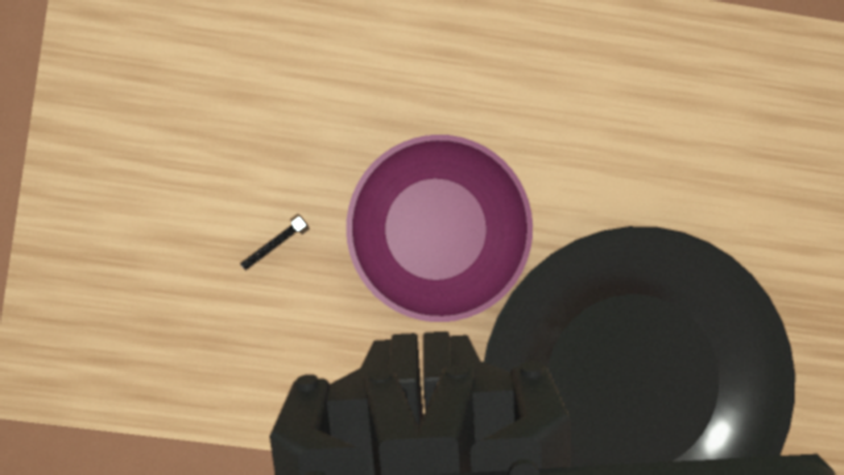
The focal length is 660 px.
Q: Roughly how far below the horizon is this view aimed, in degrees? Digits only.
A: 86
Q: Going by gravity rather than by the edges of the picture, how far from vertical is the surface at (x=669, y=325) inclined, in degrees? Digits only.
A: 90
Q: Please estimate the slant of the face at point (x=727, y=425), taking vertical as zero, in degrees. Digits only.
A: 65
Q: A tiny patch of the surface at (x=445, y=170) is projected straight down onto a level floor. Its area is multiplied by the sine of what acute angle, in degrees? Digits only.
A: 47
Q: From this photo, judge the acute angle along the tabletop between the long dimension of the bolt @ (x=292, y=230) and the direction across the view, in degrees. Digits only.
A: 37
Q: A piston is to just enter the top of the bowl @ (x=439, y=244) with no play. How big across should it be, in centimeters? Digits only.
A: 8.8
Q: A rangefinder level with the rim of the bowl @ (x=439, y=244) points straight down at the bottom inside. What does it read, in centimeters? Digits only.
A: 2.6
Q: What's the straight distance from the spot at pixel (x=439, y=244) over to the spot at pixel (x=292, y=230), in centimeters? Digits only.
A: 7.9
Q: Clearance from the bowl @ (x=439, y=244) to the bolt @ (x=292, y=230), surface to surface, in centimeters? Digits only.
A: 2.6
